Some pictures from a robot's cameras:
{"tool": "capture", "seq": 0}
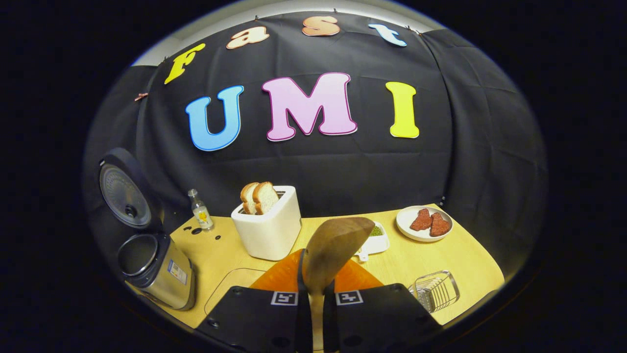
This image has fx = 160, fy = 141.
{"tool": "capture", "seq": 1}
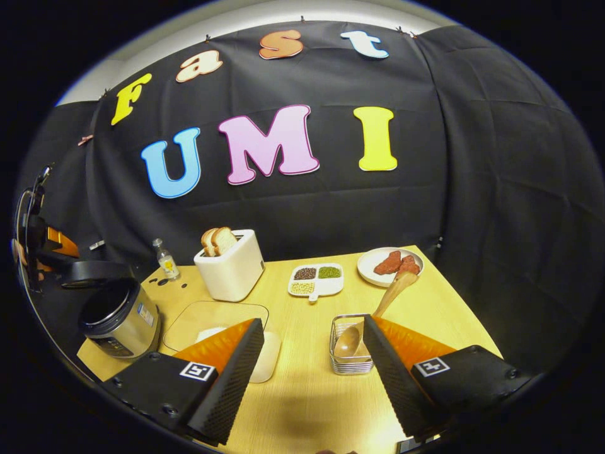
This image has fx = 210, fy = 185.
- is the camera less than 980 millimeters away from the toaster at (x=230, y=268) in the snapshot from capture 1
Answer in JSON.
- {"estimate": true}
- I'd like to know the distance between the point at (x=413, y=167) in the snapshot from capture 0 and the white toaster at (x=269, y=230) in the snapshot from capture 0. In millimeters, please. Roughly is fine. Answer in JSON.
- {"estimate_mm": 680}
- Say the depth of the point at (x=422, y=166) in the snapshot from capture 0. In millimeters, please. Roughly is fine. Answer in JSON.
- {"estimate_mm": 641}
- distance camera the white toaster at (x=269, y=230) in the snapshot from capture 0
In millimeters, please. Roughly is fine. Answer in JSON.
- {"estimate_mm": 318}
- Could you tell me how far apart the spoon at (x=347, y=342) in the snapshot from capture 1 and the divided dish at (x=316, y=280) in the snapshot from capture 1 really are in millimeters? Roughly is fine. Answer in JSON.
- {"estimate_mm": 280}
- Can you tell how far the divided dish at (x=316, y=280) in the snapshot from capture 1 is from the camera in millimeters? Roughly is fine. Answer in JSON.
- {"estimate_mm": 550}
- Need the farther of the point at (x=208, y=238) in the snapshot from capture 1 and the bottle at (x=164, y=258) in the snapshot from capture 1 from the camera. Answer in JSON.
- {"estimate": "bottle at (x=164, y=258) in the snapshot from capture 1"}
